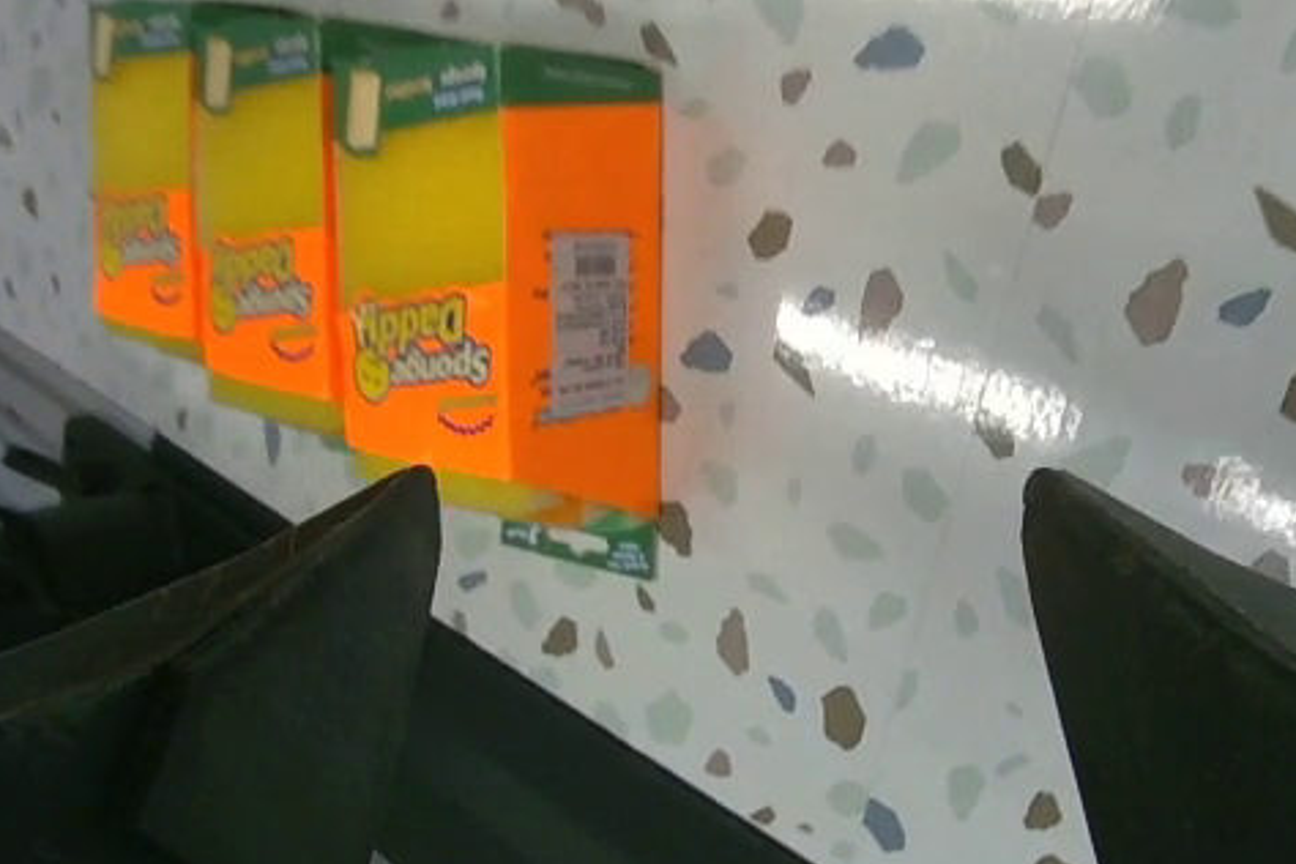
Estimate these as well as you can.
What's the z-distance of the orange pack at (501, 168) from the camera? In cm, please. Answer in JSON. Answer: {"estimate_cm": 27.2}
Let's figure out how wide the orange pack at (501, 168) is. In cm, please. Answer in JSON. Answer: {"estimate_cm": 9.3}
